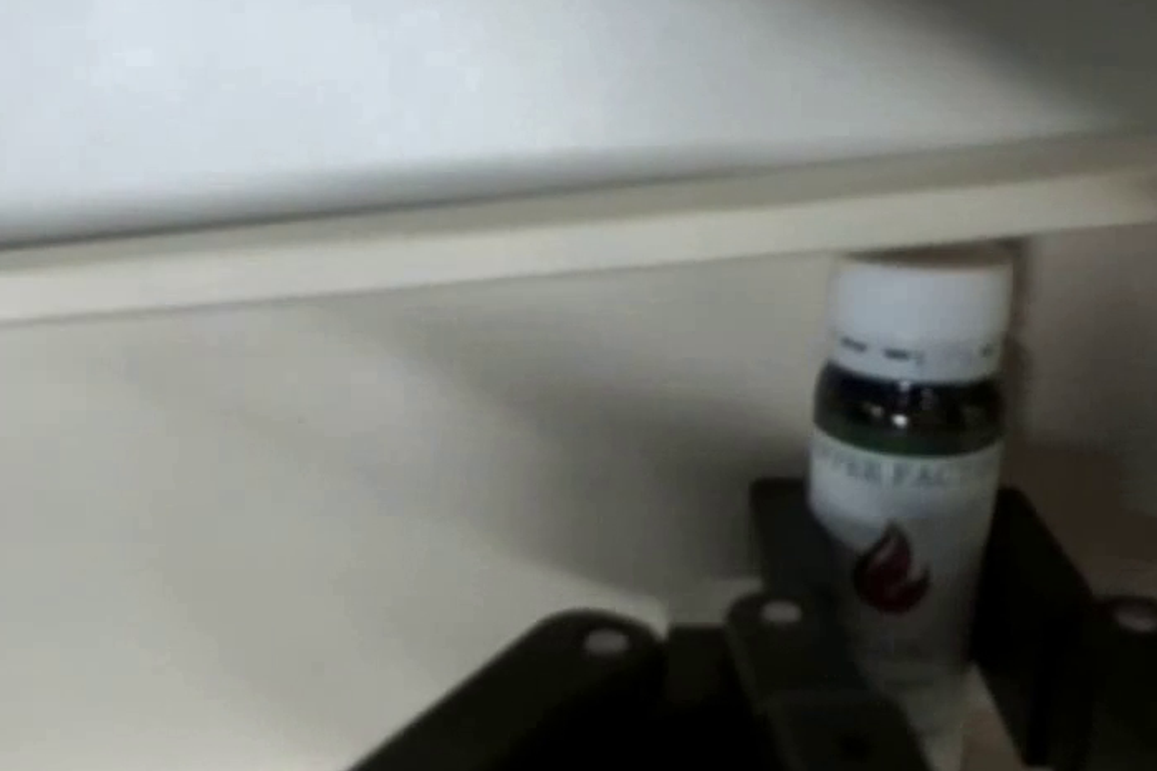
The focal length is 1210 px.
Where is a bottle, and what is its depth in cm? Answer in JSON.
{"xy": [906, 490], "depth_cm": 14.5}
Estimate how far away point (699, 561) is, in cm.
17.8
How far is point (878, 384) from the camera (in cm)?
14.5
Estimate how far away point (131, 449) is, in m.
0.166
